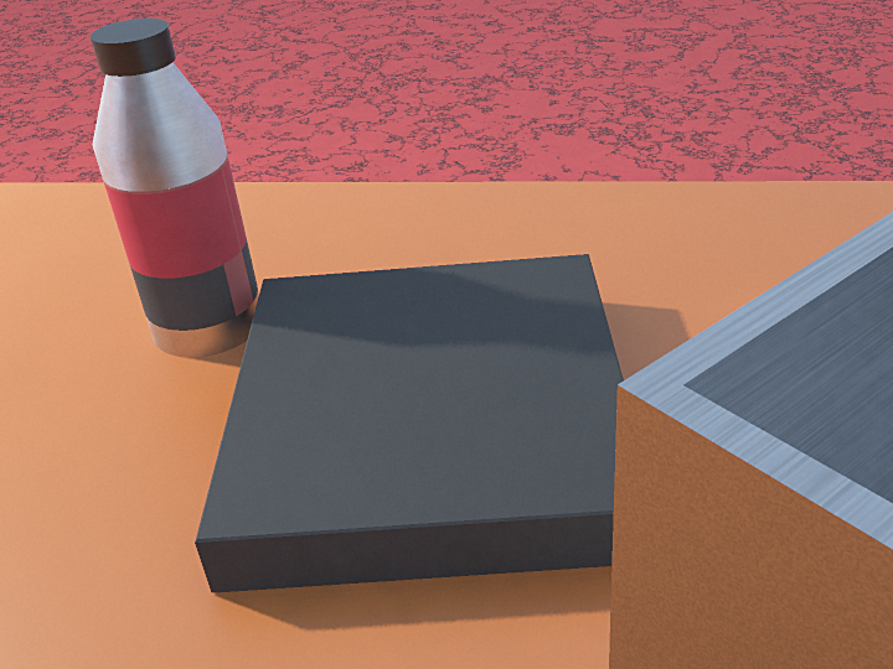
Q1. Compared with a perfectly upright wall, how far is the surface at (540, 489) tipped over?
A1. About 90 deg

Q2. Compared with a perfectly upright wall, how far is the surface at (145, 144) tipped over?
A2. About 25 deg

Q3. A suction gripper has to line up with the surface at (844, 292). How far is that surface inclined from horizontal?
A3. About 90 deg

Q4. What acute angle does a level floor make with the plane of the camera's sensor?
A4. About 55 deg

